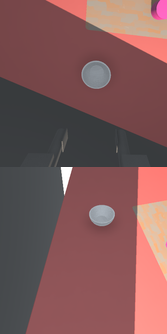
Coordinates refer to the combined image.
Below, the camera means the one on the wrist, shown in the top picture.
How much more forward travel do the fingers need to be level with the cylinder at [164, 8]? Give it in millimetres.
245 millimeters.
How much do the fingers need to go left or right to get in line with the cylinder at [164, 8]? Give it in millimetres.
Right: 152 millimeters.
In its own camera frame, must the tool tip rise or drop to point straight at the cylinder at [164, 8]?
Up.
